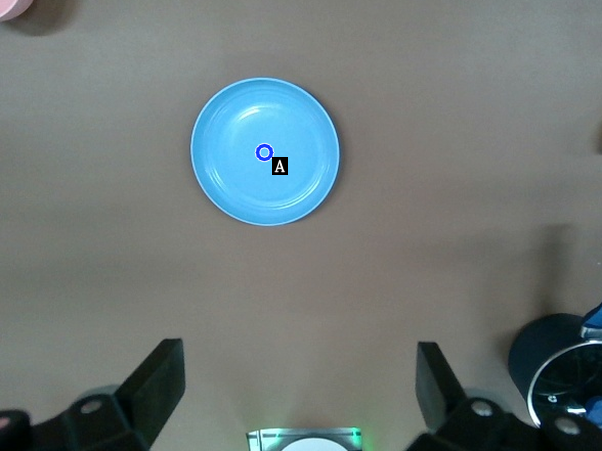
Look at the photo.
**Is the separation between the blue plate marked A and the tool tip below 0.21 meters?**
No.

